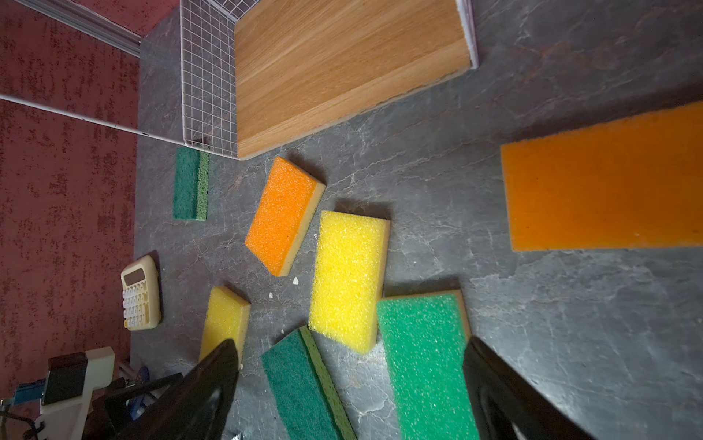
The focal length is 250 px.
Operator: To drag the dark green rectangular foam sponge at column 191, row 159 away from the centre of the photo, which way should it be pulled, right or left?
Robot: left
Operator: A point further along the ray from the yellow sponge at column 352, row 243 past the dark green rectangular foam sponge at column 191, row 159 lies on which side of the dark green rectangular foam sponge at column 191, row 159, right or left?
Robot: left
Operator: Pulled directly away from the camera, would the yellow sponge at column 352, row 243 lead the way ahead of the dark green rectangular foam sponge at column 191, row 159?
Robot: no
